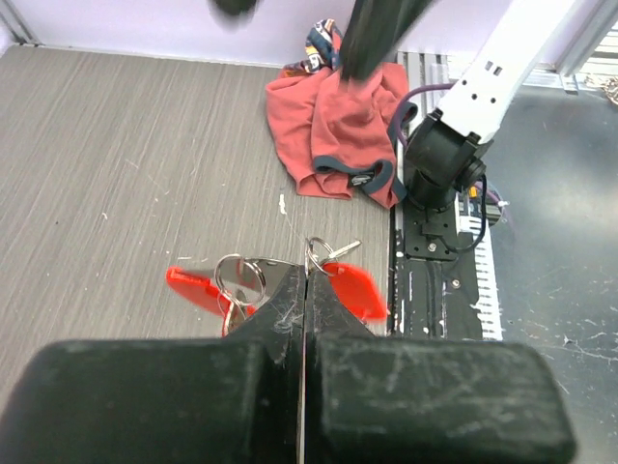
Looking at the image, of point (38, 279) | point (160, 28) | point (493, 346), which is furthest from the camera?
point (160, 28)

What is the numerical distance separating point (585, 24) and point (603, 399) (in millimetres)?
562

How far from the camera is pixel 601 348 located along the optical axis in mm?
441

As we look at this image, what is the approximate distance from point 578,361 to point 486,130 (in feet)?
0.950

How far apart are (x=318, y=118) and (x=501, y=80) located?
0.246 metres

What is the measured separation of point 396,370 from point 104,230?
0.556 m

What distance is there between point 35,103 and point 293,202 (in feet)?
1.551

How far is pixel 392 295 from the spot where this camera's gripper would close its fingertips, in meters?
0.349

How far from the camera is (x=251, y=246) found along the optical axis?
50.2 centimetres

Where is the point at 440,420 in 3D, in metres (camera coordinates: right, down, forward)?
(0.011, 0.015, 0.031)

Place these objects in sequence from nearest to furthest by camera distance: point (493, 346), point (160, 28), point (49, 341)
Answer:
point (493, 346)
point (49, 341)
point (160, 28)

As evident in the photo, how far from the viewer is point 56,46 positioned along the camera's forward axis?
0.704m

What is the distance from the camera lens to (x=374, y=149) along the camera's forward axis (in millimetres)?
552

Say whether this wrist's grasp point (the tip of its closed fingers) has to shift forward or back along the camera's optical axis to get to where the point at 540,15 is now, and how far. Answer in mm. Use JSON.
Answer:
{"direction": "forward", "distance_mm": 175}

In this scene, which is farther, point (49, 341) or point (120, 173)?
point (120, 173)

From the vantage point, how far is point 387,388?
32 mm

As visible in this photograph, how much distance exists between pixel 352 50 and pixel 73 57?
0.790 metres

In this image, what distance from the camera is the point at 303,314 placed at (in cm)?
9.7

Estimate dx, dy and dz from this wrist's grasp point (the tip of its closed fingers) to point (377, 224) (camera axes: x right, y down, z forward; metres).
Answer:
(0.095, -0.029, 0.370)

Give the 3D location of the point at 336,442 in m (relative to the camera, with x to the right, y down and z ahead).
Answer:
(0.002, 0.017, 0.031)

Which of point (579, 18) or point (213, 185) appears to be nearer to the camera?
point (213, 185)

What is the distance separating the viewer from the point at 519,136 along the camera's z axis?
1.954 ft

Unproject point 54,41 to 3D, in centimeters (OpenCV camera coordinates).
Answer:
(-49.5, -37.4, 72.6)

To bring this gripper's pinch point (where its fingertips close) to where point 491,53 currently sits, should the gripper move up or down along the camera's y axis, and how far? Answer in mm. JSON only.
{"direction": "up", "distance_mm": 188}

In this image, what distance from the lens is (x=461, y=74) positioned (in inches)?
25.87

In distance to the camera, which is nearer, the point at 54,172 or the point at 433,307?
the point at 433,307

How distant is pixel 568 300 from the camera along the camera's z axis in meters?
0.469
